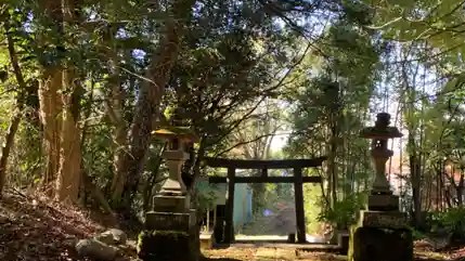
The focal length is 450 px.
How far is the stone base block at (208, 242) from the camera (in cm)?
875.0
